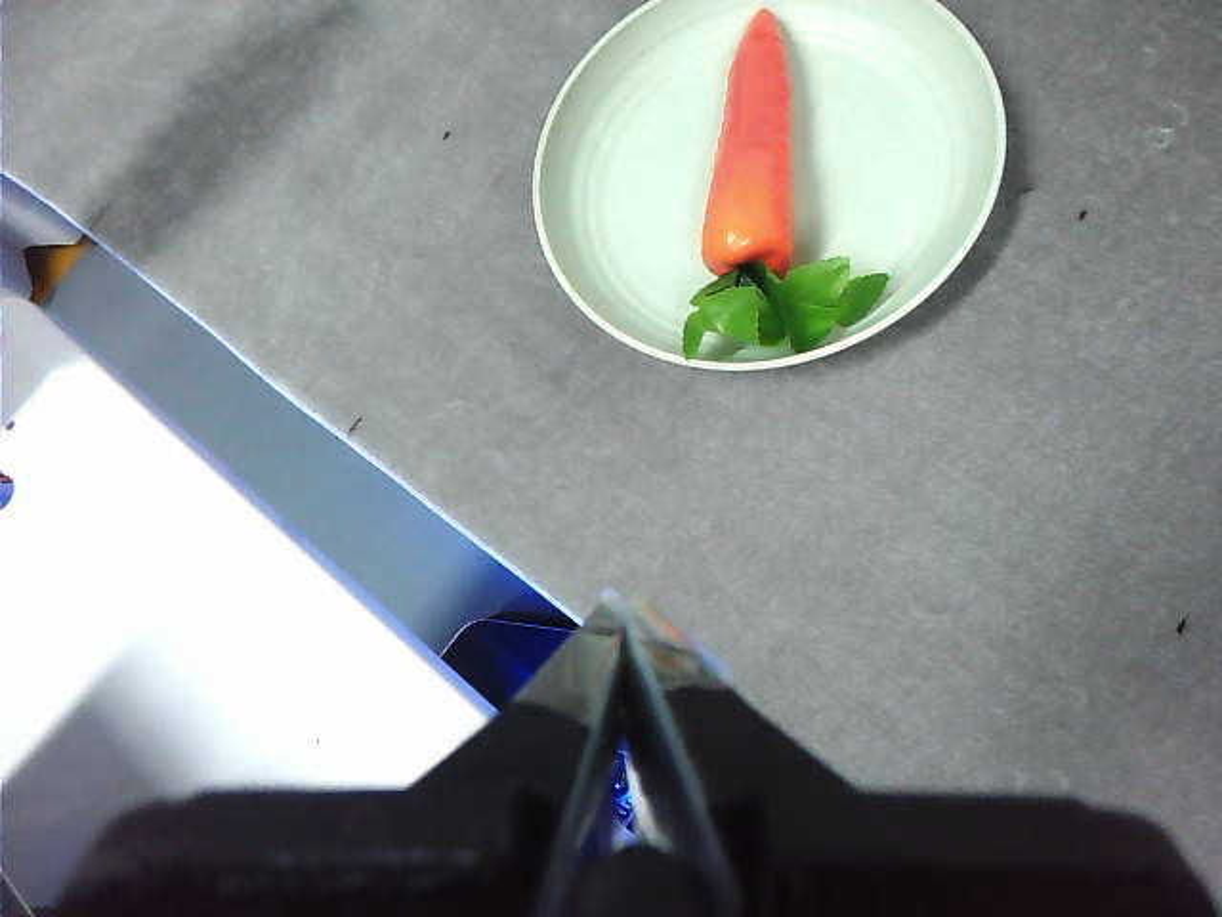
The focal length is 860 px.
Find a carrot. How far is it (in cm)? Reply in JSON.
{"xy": [749, 214], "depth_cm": 34.7}
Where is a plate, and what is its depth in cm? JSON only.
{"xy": [898, 96], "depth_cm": 38.3}
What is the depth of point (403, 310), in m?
0.424
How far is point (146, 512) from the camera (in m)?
0.467
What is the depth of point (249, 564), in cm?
45.0
